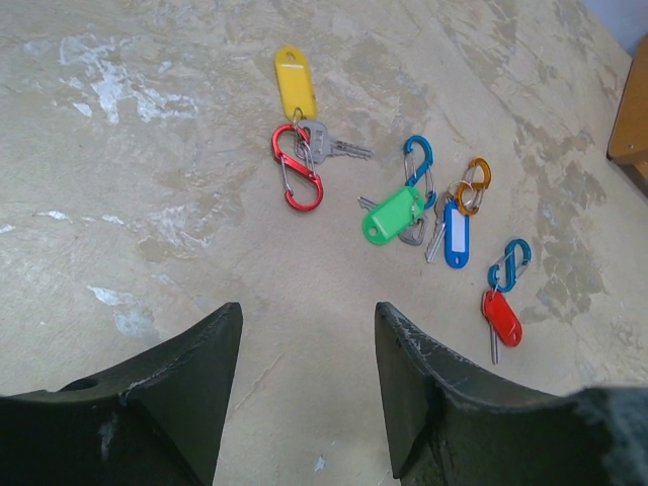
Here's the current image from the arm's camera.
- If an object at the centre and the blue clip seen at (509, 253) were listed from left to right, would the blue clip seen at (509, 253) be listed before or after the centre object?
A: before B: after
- B
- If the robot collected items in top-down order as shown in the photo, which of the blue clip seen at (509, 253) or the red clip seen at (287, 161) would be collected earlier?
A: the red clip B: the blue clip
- A
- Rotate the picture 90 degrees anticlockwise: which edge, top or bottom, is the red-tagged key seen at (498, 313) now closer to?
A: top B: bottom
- A
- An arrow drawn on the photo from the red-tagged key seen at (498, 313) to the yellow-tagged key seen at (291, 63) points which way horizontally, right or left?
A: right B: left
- B
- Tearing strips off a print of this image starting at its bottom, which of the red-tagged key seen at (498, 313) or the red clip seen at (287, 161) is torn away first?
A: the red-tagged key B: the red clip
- A
